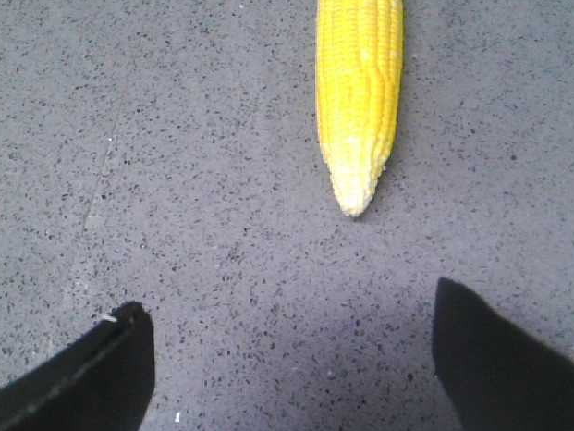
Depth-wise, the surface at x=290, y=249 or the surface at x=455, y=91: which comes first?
surface at x=290, y=249
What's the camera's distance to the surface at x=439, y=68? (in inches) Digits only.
11.5
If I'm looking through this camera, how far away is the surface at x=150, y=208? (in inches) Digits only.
10.0
